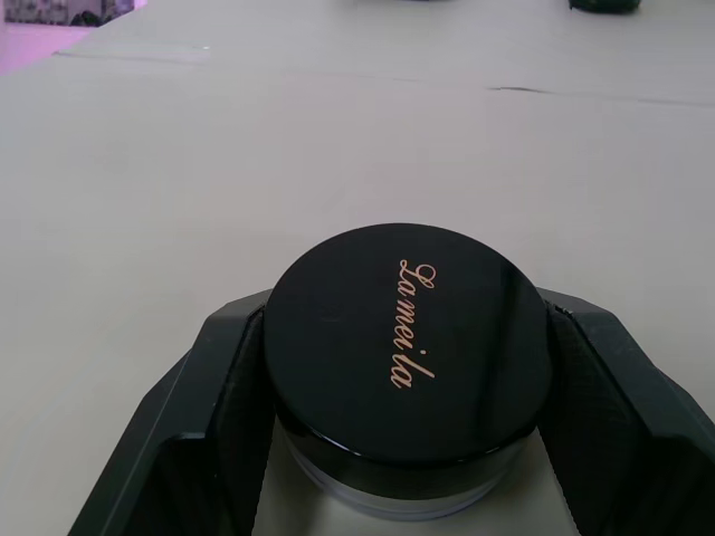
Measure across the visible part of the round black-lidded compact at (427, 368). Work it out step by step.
Actual size ≈ 4.5 cm
Edge pixels: (273, 383), (549, 358)
Size in pixels = sqrt((549 - 273)^2 + (383 - 358)^2) = 277 px
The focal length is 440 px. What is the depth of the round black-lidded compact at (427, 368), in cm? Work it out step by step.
Distance from the camera = focal length * actual size / size in pixels = 440 * 4.5 / 277 = 7.1 cm
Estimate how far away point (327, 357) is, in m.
0.07
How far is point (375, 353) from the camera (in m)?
0.07
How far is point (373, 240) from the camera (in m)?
0.09
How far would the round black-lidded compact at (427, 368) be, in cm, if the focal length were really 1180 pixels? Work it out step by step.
Distance from the camera = focal length * actual size / size in pixels = 1180 * 4.5 / 277 = 19.2 cm
